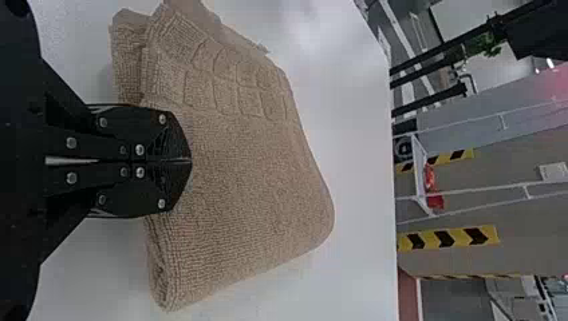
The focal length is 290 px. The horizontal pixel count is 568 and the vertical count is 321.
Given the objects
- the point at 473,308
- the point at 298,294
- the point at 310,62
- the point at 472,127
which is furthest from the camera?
the point at 473,308

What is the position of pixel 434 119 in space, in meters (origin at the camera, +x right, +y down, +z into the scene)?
(1.272, -0.345, 2.518)

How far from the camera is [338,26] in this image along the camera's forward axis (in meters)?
0.58

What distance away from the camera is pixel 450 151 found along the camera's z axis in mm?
2254

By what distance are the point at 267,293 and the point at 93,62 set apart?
0.23 metres

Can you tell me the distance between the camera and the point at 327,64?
490mm

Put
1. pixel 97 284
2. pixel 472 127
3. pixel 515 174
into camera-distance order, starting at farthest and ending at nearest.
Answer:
pixel 472 127 > pixel 515 174 > pixel 97 284

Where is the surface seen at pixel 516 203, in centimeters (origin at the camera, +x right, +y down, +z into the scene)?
(138.4, 27.2, 174.9)

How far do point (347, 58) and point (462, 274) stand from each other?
2510 millimetres

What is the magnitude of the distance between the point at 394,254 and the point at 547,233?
1738mm

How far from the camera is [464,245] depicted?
1899 millimetres

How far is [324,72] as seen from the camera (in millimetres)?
476

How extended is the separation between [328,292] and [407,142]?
248.6 cm

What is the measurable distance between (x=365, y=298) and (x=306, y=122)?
0.813ft

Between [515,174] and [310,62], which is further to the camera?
[515,174]

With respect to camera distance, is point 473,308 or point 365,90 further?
point 473,308

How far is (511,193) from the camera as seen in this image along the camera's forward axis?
183.1 centimetres

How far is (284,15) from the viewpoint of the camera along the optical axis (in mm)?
421

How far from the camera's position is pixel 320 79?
1.503 ft

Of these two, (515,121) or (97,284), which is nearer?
(97,284)

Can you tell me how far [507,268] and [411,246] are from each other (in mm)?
726

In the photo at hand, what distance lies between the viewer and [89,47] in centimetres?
19.9

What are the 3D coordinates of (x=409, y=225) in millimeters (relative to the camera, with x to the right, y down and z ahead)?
(881, 483, 2114)
